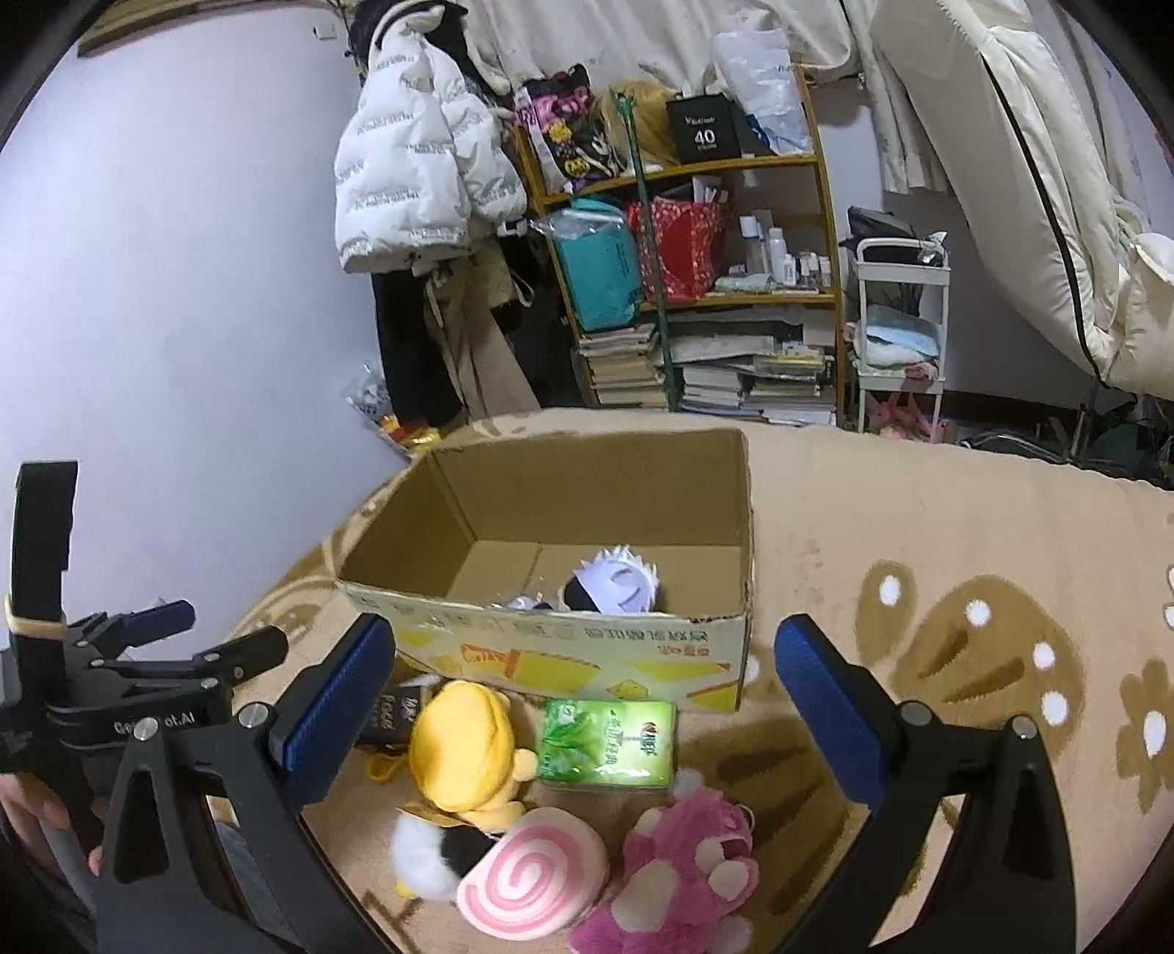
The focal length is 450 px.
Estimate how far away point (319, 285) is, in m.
1.050
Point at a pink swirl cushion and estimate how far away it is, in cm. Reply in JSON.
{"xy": [529, 874], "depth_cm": 15.2}
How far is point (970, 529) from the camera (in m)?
0.279
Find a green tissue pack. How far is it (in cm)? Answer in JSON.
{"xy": [610, 742], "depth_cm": 21.9}
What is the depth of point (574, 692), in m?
0.260
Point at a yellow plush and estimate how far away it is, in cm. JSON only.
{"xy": [463, 742], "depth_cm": 22.4}
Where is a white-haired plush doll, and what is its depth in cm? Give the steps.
Position in the image: (613, 588)
Edge pixels: (569, 580), (658, 580)
Span in the image = 658 - 569 = 89 px
Physical span ≈ 5.8 cm
Depth = focal length × physical span / span in the image = 450 × 5.8 / 89 = 29.3 cm
